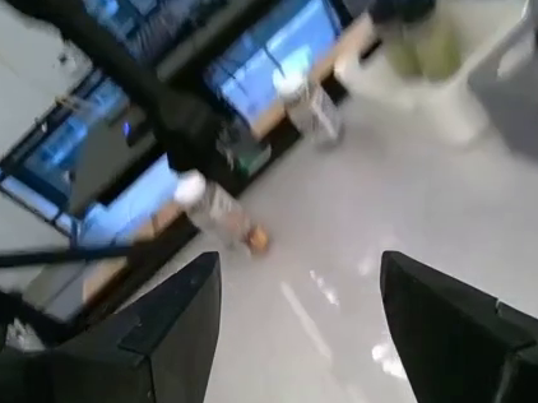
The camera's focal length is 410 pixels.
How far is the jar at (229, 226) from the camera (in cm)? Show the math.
Real size ~ 13.5 cm
Opposite edges: (180, 178), (257, 253)
Size in pixels = sqrt((257 - 180)**2 + (253 - 178)**2) = 107 px
Distance from the camera = focal length * real size / size in pixels = 410 * 13.5 / 107 = 51.7 cm
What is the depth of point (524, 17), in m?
0.373
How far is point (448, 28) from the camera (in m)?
0.474
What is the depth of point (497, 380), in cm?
6.1
